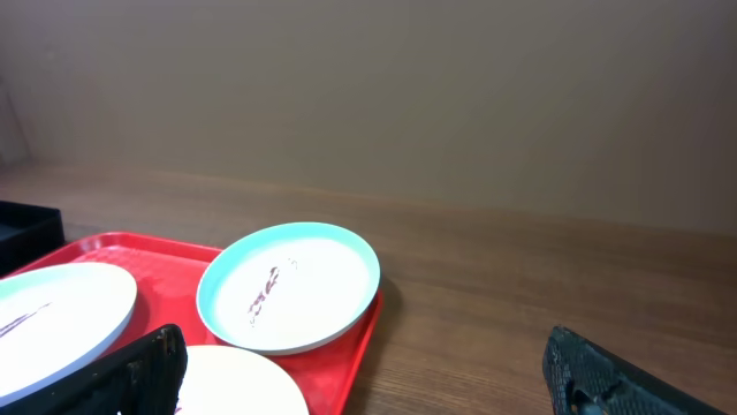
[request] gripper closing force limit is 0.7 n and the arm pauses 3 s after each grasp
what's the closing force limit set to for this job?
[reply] the closing force limit is 0.7 n.
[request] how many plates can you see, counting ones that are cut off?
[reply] there are three plates in view.
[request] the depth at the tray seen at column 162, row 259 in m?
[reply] 0.462 m
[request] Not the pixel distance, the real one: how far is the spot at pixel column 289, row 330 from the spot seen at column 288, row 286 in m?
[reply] 0.060 m
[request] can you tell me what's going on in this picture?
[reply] a gripper's two dark fingers reach in over a brown wood-look table, with a red tray holding some white-centred plates on the left and a plain wall behind.
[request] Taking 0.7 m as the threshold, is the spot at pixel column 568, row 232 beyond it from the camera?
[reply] No
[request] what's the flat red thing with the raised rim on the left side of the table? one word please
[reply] tray
